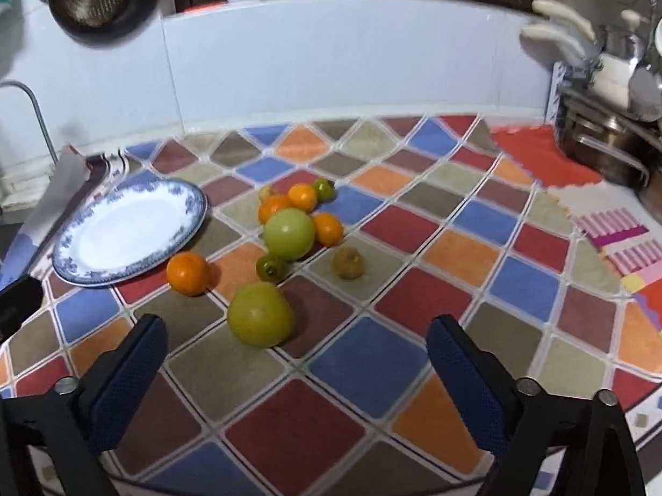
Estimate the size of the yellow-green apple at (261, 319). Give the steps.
True span ≈ 5.2 cm
Edge pixels: (241, 286), (277, 345)
Apparent span = √((277 - 241)² + (345 - 286)²) = 69 px
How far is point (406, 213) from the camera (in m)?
0.371
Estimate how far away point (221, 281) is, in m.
0.307
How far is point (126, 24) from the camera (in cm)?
40.8
